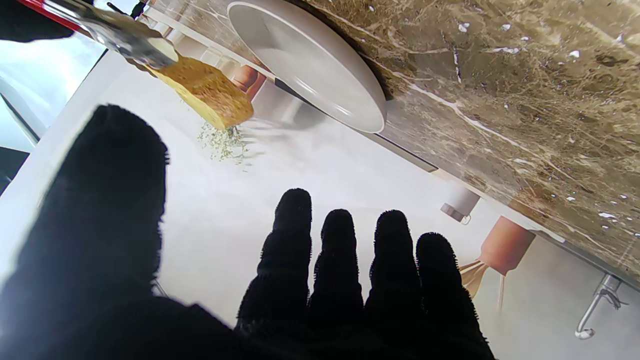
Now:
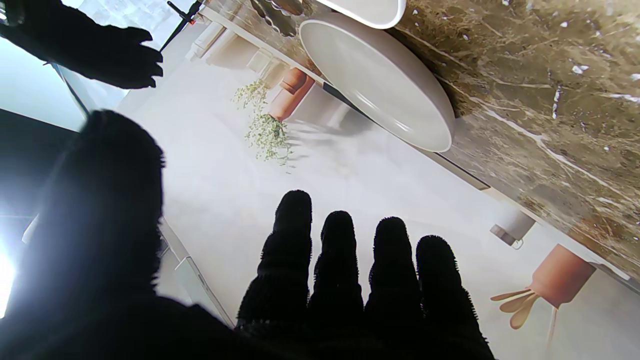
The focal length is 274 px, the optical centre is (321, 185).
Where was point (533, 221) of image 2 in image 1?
[478, 197]
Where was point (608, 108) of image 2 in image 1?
[495, 64]
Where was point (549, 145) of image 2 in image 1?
[465, 112]
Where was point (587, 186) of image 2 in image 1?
[503, 149]
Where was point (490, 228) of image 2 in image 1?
[441, 207]
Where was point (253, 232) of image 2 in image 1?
[212, 235]
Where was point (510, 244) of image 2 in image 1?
[459, 220]
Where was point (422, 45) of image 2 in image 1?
[340, 22]
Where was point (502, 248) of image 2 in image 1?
[452, 224]
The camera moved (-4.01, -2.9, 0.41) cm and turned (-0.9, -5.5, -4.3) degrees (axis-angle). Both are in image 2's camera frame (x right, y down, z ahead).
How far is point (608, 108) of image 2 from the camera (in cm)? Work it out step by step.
In image 1: (495, 64)
Lens distortion: too large to triangulate
Depth: about 17.8 cm
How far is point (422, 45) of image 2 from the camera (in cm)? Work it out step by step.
In image 1: (340, 22)
Lens distortion: small
Corrected for the turn = (340, 22) rotated by (0.9, 5.5, 4.3) degrees = (380, 17)
Parallax in x = 380 - 422 = -42 px
Pixels from centre = 380 - 321 = 59 px
Depth = (focal length * move right - pixels from centre * move ahead) / parallax = (274 * (-4.01) - 59 * 0.41) / (-42) = (-1098.74 - 24.19) / (-42) = -1122.93 / (-42) = 26.7 cm
